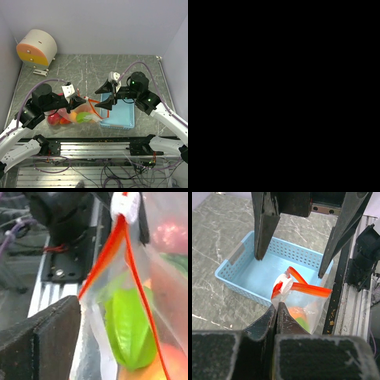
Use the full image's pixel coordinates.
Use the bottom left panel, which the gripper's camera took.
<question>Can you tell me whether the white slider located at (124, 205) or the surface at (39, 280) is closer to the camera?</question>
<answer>The white slider located at (124, 205) is closer to the camera.</answer>
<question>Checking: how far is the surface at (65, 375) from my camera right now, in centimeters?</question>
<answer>That's 12.6 centimeters.</answer>
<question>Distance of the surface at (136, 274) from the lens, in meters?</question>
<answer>I'd say 0.167 meters.</answer>
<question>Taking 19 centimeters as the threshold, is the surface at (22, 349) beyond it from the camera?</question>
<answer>No</answer>
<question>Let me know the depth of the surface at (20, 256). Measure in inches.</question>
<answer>I'd estimate 52.8 inches.</answer>
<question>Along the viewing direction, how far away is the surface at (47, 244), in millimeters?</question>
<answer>I'd estimate 580 millimeters.</answer>
